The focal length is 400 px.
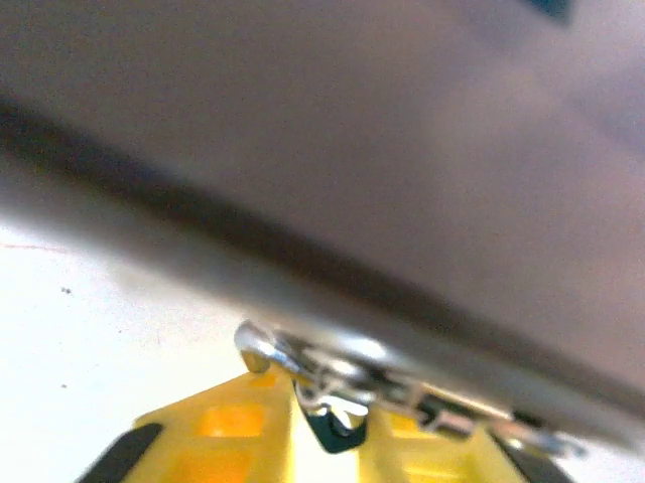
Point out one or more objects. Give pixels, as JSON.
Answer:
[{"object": "padlock", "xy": [333, 395]}]

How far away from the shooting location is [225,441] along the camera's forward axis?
0.060 metres

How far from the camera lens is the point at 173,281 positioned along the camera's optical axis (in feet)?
0.306

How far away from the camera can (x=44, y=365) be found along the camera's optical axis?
0.084 m

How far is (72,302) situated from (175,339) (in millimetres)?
24

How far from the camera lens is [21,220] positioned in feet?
0.270

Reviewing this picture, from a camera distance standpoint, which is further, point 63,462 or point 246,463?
point 63,462

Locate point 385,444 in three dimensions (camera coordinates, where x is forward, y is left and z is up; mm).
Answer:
(60, -10, -31)

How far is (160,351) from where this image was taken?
0.092m

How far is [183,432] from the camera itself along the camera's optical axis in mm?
63

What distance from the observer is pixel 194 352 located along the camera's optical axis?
9.5cm

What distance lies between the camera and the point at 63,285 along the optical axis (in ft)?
0.280

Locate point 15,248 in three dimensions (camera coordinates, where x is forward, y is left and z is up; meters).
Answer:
(0.082, 0.064, -0.001)

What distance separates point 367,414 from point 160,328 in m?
0.051

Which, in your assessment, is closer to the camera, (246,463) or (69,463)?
(246,463)

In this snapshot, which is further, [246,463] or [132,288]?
[132,288]

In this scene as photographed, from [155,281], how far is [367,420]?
0.056 m
